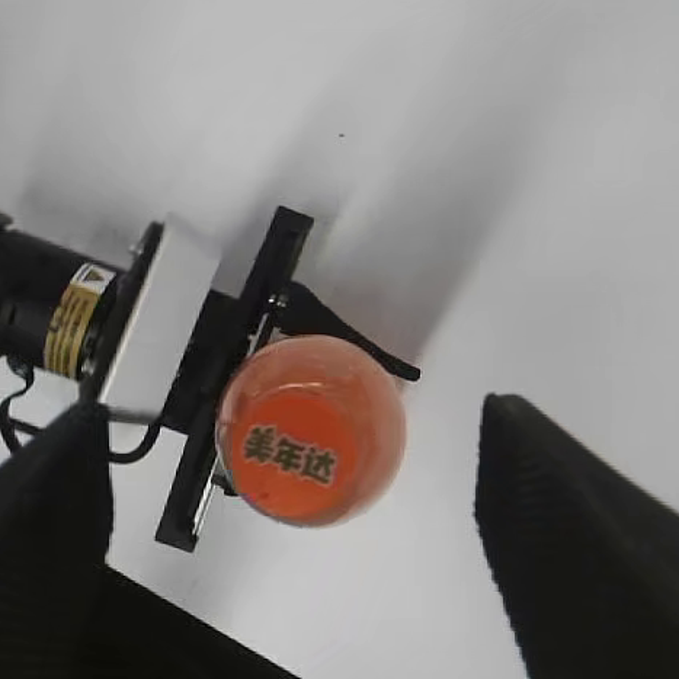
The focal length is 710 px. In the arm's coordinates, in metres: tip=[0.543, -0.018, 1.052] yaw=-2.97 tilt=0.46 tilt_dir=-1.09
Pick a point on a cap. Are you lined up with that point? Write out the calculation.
Cap: pixel (298, 452)
Spot straight below the gripper: (324, 414)
Error right in the picture: about -0.006 m
Error up in the picture: about -0.009 m
Picture right, in the arm's axes = (cos(yaw), sin(yaw)) = (cos(-2.97), sin(-2.97)) = (-0.985, -0.171)
Picture up, in the arm's axes = (-sin(yaw), cos(yaw)) = (0.171, -0.985)
Move = error right * picture right + error up * picture up = -0.006 * (-0.985, -0.171) + (-0.009) * (0.171, -0.985) = (0.004, 0.010) m
Goal = tip + move = (0.543, -0.018) + (0.004, 0.010) = (0.547, -0.008) m
Distance to move = sqrt(0.004^2 + 0.010^2) = 0.011 m
Lined up (within 0.02 m)? 0.011 < 0.02, so yes
